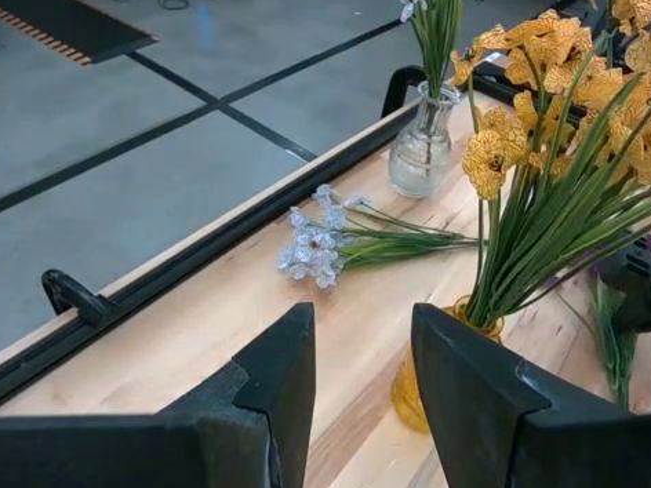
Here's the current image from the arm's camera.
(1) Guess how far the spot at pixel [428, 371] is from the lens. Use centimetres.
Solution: 9.3 cm.
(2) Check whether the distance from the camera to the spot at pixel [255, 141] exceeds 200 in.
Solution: No.
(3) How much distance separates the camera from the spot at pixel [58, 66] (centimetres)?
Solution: 219.6 cm.
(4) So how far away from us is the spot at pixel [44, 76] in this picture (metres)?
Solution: 2.121 m.
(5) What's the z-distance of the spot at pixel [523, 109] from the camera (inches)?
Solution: 8.3 in.
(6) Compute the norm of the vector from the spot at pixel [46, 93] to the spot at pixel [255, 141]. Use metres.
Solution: 1.011 m.
